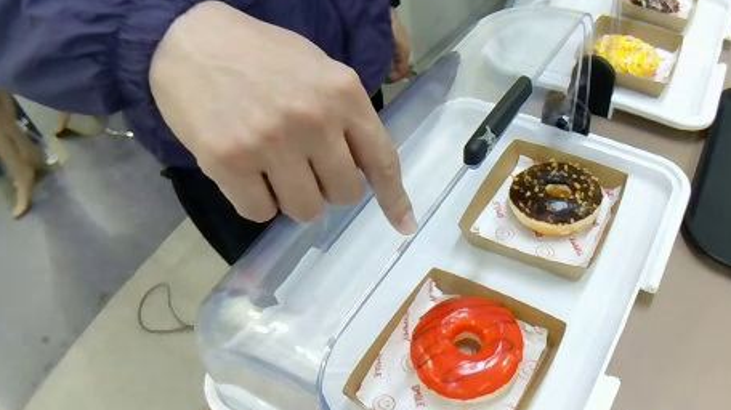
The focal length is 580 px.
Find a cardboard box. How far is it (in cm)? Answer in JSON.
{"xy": [457, 287], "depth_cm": 50.6}
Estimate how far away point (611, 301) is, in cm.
50.8
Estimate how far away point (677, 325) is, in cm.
49.3
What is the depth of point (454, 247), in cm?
56.5
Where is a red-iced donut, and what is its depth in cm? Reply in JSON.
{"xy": [468, 340], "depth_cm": 47.7}
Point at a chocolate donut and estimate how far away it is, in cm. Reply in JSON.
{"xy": [553, 196], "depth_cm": 56.2}
